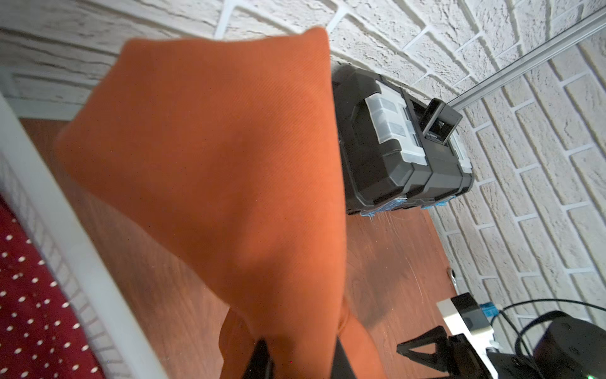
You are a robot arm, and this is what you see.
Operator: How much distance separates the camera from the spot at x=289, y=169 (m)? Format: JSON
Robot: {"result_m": 0.061}
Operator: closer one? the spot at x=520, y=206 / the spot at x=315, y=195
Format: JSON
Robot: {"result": "spot at x=315, y=195"}
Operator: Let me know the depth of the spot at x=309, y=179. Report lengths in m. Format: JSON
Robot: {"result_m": 0.062}
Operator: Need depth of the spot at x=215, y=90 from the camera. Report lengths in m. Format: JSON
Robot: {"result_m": 0.064}
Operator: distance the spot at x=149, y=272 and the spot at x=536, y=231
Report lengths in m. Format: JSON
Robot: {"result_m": 0.877}
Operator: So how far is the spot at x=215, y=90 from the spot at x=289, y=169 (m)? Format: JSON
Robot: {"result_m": 0.032}
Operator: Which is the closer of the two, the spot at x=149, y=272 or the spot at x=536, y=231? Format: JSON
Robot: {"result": "spot at x=149, y=272"}
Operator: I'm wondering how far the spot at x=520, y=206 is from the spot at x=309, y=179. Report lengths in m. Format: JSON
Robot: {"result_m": 0.812}
